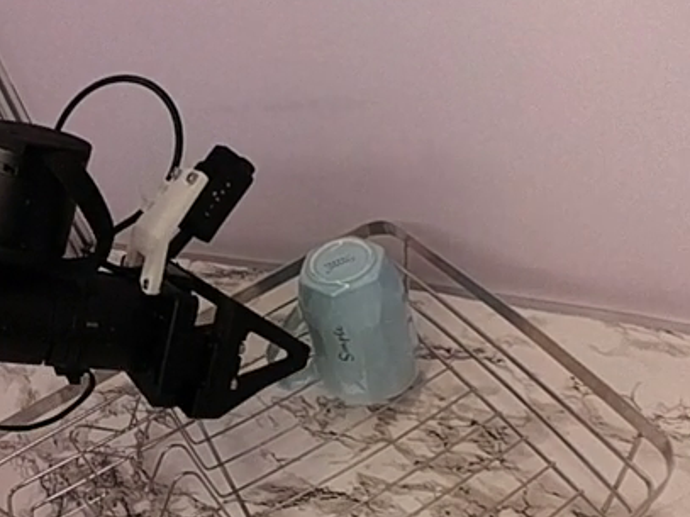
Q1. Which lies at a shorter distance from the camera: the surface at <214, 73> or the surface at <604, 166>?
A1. surface at <604, 166>

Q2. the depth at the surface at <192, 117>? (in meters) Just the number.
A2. 0.589

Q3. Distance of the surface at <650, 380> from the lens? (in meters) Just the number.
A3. 0.427

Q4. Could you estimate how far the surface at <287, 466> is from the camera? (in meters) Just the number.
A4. 0.439

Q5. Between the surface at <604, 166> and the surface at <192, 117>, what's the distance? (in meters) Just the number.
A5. 0.404

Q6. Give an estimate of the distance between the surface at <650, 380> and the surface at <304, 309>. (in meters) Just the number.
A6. 0.286

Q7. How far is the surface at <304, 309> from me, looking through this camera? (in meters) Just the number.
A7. 0.409

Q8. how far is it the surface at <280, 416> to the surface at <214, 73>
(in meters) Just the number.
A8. 0.327

